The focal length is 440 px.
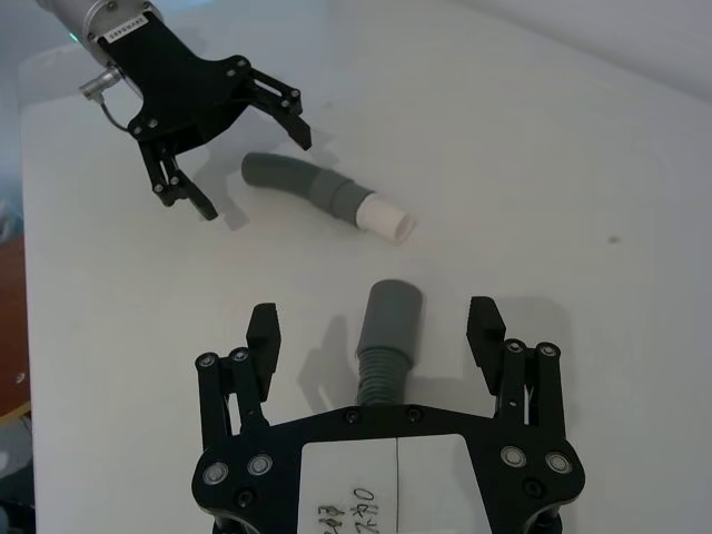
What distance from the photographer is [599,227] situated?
0.788 ft

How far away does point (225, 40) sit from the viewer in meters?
0.500

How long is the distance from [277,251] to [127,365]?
0.110 meters

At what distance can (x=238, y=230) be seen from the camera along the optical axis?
11.81 inches

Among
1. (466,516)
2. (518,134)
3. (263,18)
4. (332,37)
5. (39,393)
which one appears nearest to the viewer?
(466,516)

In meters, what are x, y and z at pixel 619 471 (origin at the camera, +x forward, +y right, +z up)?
(0.170, 0.102, -0.080)

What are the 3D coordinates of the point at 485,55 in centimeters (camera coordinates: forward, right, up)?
(36.8, 10.8, 18.0)

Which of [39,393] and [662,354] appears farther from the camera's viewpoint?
[39,393]

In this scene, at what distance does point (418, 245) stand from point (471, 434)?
159mm

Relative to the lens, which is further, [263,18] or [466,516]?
[263,18]

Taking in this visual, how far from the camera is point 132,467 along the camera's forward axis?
21.4cm

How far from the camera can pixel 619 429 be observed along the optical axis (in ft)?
0.586

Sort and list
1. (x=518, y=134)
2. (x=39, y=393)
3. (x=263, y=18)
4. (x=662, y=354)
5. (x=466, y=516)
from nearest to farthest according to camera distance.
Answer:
1. (x=466, y=516)
2. (x=662, y=354)
3. (x=39, y=393)
4. (x=518, y=134)
5. (x=263, y=18)

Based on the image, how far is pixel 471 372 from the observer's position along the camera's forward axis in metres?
0.207

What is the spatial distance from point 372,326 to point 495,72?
0.832ft

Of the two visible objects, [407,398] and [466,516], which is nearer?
[466,516]

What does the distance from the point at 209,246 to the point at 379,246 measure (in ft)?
0.389

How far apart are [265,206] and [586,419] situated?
9.12 inches

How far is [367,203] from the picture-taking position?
0.262 meters

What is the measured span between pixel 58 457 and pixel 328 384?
148 mm

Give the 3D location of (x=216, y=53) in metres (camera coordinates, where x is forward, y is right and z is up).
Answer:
(0.483, -0.158, 0.237)

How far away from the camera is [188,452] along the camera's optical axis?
0.697 feet

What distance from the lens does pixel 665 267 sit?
217 millimetres
